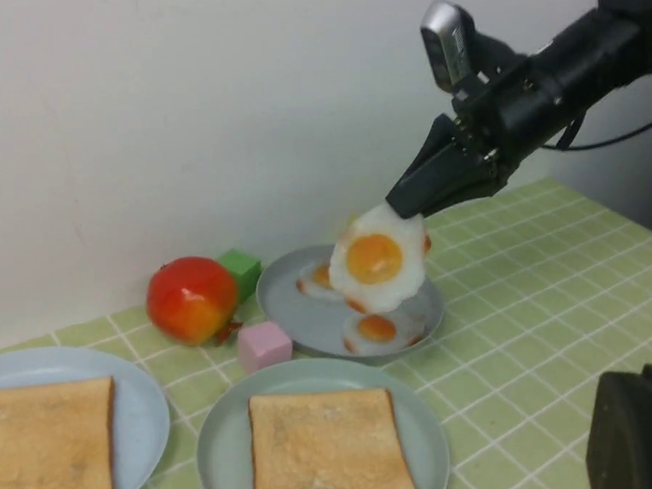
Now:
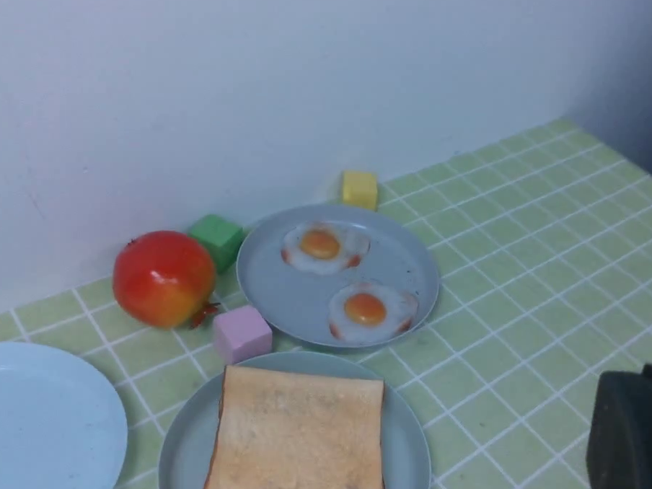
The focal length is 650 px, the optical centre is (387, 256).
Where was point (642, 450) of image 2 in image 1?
on the gripper
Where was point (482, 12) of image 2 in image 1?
hidden
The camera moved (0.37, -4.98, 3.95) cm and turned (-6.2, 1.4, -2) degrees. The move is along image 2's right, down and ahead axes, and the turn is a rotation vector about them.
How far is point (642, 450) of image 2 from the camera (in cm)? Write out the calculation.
Same point in image 1: it moves with the camera, so can't triangulate
Depth by eye ≈ 9.1 cm
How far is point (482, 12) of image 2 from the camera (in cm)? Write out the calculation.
Same point in image 1: hidden, so can't triangulate
Depth by eye ≈ 70.6 cm
